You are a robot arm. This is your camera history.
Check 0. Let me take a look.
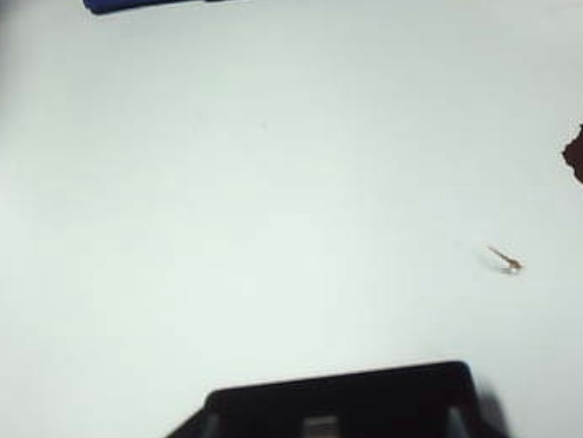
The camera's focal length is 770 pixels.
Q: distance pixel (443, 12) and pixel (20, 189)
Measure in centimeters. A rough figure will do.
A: About 17 cm, straight-line.
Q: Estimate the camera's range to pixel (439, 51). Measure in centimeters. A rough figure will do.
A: 27 cm.
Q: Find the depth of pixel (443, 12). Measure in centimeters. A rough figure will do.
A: It's roughly 30 cm from the lens.
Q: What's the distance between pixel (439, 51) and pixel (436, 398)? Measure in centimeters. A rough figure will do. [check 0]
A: About 16 cm.
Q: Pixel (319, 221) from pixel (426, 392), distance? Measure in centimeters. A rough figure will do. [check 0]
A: approx 8 cm
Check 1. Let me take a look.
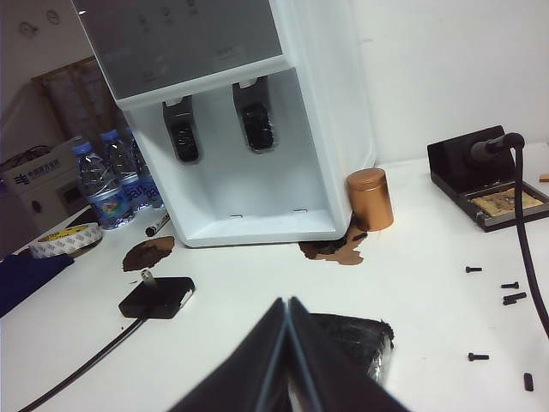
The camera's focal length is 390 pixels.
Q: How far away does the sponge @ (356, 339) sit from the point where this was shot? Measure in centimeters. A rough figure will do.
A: I'd estimate 28 cm.
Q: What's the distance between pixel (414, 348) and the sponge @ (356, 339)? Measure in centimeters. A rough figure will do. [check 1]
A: roughly 5 cm
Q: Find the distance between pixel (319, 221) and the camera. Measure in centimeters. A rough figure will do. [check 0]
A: It's roughly 22 cm from the lens.
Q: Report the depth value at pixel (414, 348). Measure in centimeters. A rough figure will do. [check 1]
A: 30 cm from the camera.
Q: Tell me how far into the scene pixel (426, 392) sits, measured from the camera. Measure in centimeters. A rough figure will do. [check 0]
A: Approximately 14 cm.
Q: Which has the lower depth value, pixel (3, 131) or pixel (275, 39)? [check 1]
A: Pixel (275, 39), I think.
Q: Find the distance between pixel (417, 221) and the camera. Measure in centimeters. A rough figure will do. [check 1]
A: Estimated at 45 cm.
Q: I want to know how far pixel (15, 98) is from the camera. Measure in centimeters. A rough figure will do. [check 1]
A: The depth is 199 cm.
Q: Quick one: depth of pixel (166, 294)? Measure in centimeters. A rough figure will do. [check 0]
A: Approximately 20 cm.
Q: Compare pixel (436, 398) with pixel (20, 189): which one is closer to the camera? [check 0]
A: I'd say pixel (436, 398).
